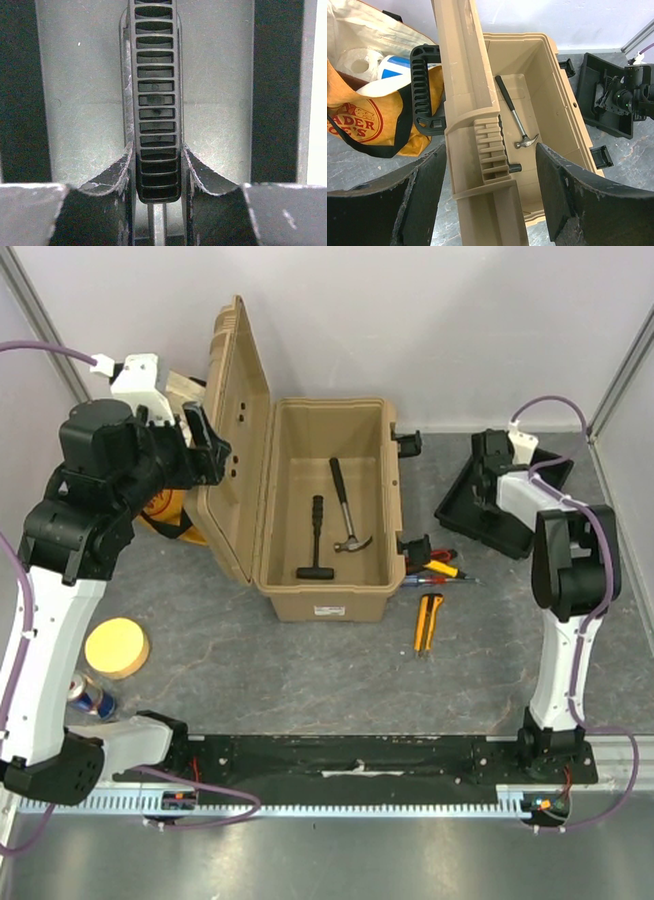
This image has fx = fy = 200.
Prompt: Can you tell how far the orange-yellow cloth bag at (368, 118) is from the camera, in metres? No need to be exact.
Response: From the viewpoint of this photo, the orange-yellow cloth bag at (368, 118) is 0.42 m away.

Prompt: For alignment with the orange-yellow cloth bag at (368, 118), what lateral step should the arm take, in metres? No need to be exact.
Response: Relative to the jaws, the side-to-side position of the orange-yellow cloth bag at (368, 118) is 0.26 m left.

